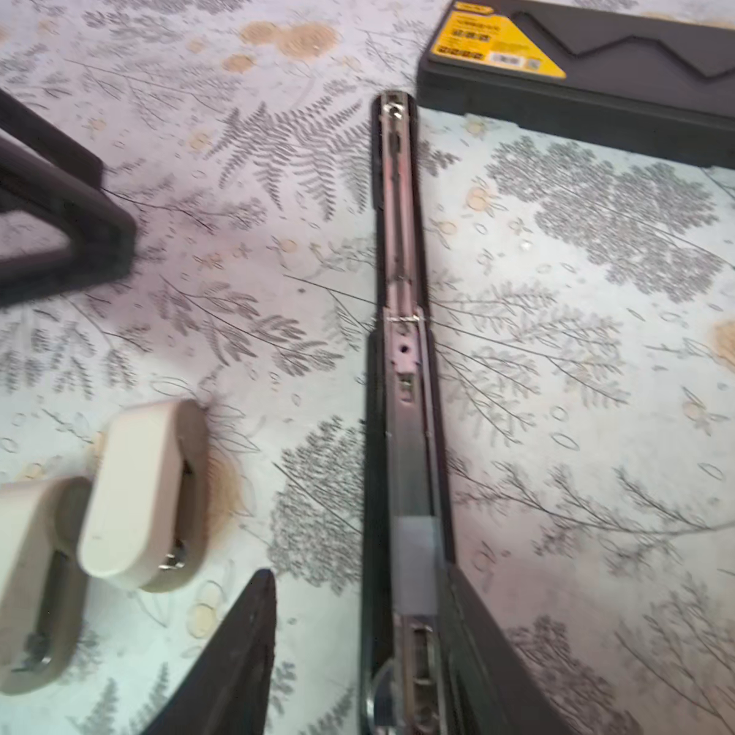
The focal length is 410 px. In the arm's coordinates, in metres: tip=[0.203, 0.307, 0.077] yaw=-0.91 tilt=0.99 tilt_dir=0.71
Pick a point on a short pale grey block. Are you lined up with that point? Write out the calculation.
Short pale grey block: at (414, 559)
Going straight down, the gripper lands at: (365, 597)
Offset right in the image ≈ 0.016 m
Offset up in the image ≈ 0.009 m
Image right, in the arm's axes = (cos(yaw), sin(yaw)) = (cos(-0.91), sin(-0.91)) = (0.614, -0.790)
Image up, in the arm's axes = (-sin(yaw), cos(yaw)) = (0.790, 0.614)
Move = offset right × image right + offset up × image up = 0.016 × (0.614, -0.790) + 0.009 × (0.790, 0.614) = (0.017, -0.007) m
Goal = tip + move = (0.203, 0.307) + (0.017, -0.007) = (0.220, 0.300) m
Length of the move = √(0.017² + (-0.007)²) = 0.018 m
Lined up (within 0.02 m)? 0.018 < 0.02, so yes
